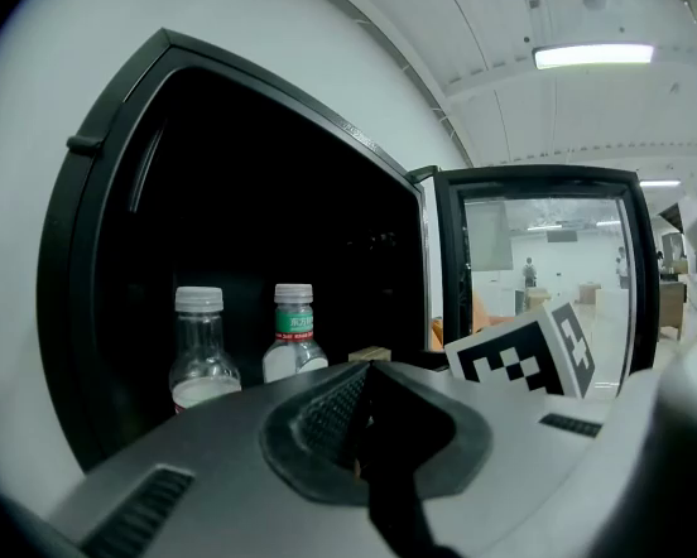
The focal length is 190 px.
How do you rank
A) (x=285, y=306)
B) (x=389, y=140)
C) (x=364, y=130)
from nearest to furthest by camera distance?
1. (x=285, y=306)
2. (x=364, y=130)
3. (x=389, y=140)

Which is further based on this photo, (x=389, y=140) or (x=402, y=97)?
(x=402, y=97)

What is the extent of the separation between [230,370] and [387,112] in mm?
1291

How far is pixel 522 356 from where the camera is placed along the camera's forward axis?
3.23 inches

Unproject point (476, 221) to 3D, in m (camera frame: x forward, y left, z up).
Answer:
(0.243, -0.193, 0.086)

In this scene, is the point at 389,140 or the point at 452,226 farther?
the point at 389,140

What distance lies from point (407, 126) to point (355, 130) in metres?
1.272

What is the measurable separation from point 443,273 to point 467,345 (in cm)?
15.1

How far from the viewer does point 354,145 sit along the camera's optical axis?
0.172 meters

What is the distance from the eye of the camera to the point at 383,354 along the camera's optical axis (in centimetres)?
27.3

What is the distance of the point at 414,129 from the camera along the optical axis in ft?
3.639

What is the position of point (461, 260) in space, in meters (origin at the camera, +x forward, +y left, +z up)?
(0.236, -0.156, 0.025)

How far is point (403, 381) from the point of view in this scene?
0.247ft

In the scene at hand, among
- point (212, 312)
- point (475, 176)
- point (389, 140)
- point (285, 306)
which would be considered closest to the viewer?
point (212, 312)

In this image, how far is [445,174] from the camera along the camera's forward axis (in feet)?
0.780

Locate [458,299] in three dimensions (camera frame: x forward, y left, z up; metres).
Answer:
(0.229, -0.146, -0.029)

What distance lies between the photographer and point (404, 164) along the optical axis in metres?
0.957

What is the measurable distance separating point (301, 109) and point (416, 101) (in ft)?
6.071

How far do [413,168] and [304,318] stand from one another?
120.0 centimetres

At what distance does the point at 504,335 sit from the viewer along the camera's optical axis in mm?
92

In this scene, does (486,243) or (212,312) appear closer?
(212,312)

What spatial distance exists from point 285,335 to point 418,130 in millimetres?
1635

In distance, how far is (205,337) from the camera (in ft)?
0.456
